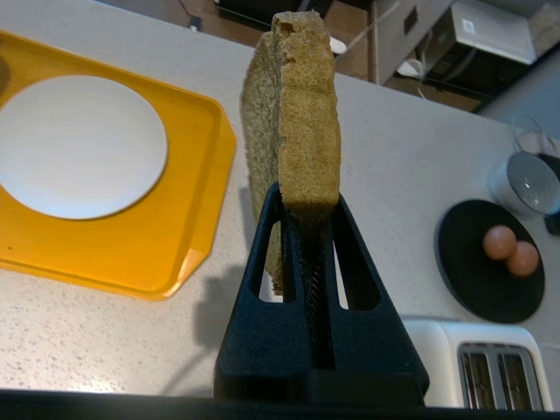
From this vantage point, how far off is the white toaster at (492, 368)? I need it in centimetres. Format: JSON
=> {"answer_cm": 37}
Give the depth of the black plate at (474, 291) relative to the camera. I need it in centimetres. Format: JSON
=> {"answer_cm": 58}
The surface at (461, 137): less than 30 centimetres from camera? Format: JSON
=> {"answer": false}
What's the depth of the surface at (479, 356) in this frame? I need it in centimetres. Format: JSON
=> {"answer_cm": 37}
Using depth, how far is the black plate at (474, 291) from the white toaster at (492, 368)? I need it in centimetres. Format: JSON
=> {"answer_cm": 23}
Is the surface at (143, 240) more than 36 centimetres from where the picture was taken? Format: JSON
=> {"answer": true}
